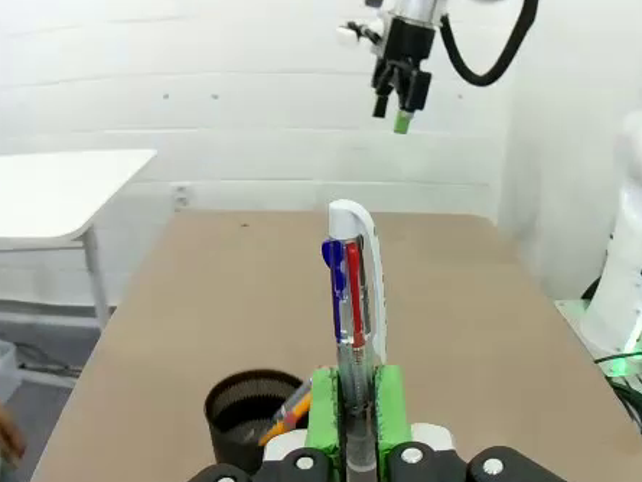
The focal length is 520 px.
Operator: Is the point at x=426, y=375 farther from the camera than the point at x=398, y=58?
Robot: no
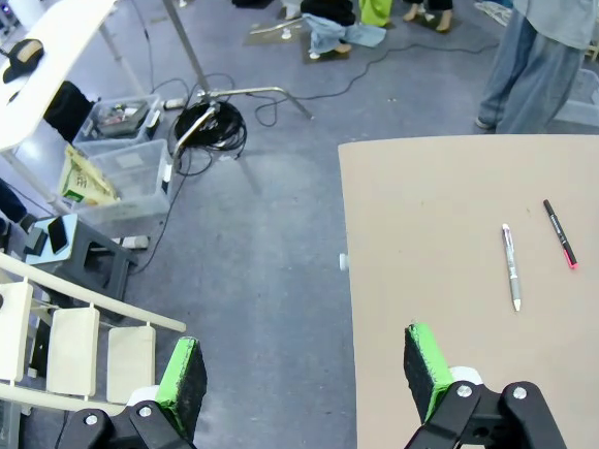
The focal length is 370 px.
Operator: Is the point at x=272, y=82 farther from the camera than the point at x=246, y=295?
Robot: yes
